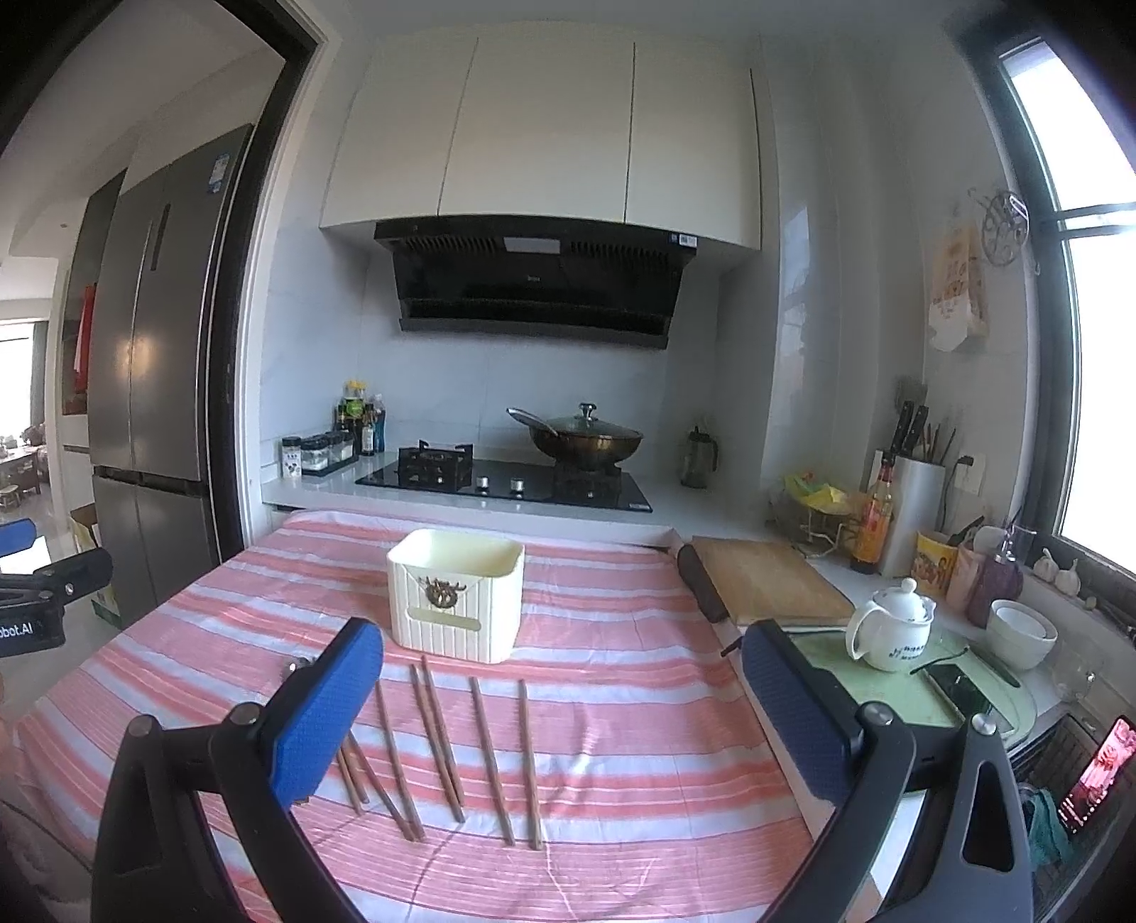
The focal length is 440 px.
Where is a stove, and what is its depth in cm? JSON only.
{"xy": [432, 469], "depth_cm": 119.7}
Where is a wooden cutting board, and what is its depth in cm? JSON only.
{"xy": [759, 578], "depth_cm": 64.9}
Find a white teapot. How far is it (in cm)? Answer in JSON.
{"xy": [889, 629], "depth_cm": 37.2}
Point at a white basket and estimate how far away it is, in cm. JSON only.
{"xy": [455, 584], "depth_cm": 48.9}
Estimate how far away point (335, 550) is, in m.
0.76
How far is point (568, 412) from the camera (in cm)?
147.1
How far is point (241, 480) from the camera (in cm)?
87.6
